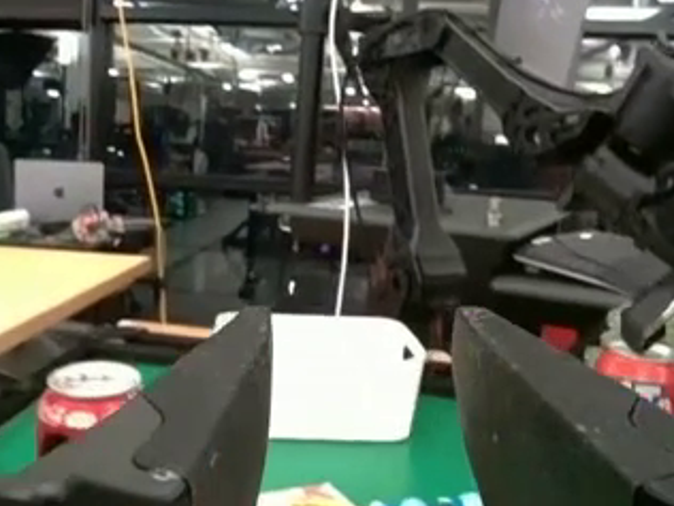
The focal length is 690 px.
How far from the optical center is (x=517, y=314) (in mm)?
1121

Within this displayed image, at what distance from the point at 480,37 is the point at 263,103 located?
2.864 m

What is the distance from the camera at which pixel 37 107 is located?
307.0cm

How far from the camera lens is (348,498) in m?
0.535

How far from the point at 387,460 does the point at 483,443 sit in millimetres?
532

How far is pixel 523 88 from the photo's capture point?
25.13 inches

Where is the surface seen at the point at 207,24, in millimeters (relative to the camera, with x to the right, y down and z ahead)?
(-657, -1154, 3399)

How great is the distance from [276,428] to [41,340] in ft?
1.126

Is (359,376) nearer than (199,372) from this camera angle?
No

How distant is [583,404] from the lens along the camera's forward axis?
7.4 centimetres

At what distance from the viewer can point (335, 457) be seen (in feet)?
1.973

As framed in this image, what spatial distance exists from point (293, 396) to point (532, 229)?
715 millimetres

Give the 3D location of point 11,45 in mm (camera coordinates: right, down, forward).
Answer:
(-1505, -955, 3025)

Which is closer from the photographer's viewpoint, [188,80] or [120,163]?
[120,163]

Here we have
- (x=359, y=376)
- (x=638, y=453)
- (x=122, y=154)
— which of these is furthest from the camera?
(x=122, y=154)

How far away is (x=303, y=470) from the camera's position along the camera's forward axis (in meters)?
0.575

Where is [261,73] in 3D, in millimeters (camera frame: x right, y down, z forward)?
(-391, -911, 3454)

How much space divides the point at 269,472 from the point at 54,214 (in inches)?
71.39

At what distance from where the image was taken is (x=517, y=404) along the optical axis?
8.4 cm

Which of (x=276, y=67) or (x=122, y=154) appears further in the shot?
(x=276, y=67)

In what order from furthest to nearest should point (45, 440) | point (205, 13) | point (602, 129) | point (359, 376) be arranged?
point (205, 13) > point (359, 376) > point (602, 129) > point (45, 440)

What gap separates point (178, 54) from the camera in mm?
3409

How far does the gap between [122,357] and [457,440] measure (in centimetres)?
39.8
